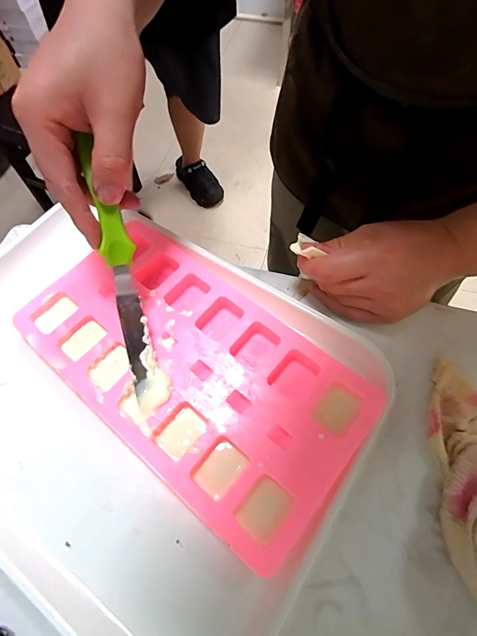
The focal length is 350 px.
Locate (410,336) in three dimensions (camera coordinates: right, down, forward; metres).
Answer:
(0.150, 0.016, 0.305)

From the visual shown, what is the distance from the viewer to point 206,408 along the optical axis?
10.51 inches

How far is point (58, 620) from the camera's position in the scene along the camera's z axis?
223 millimetres

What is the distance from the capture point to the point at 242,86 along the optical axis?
79.18 inches

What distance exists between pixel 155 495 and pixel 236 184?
1.566 metres

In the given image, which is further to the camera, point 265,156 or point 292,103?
point 265,156

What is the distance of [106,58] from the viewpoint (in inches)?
8.40

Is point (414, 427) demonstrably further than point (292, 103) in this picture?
No

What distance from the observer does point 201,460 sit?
25.3 centimetres

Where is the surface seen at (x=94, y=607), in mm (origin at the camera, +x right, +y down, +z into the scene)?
(-93, 187, 226)

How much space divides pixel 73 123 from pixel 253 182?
4.872 ft

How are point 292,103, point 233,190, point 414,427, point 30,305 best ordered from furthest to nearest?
point 233,190 > point 292,103 > point 30,305 > point 414,427

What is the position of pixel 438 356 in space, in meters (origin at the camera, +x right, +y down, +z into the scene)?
(0.170, 0.033, 0.298)

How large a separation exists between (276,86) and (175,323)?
7.305ft

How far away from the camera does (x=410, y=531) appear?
0.246 m

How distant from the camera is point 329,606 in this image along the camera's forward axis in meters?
0.227

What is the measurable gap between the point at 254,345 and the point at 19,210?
1.804 m

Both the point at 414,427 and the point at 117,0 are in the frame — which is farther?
the point at 414,427

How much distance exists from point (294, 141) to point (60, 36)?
0.382m

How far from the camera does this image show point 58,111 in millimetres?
215

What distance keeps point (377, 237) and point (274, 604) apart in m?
0.260

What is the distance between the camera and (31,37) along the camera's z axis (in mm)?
1738

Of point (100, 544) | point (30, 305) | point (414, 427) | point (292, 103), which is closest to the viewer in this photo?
point (100, 544)
